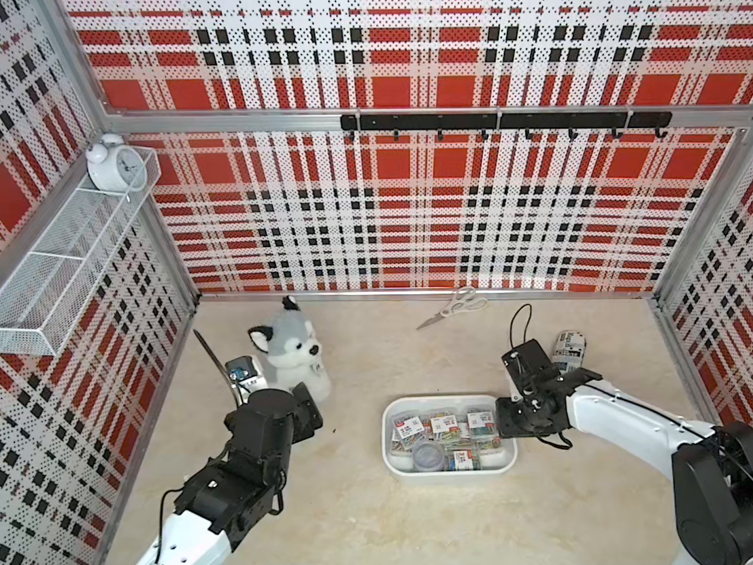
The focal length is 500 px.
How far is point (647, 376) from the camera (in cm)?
108.7
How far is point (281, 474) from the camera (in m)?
0.604
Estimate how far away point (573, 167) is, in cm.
102.7
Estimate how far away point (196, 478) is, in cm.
54.9
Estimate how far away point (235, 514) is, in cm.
52.1
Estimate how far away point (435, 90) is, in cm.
89.4
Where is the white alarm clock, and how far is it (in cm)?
(112, 166), 81.1 cm
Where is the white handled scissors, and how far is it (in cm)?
(464, 298), 122.6 cm
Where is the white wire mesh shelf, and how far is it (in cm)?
(37, 312), 69.5 cm
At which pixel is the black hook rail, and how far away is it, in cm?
(481, 122), 90.4 cm
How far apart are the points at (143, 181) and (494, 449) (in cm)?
79.9
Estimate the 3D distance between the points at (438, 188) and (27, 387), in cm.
81.7
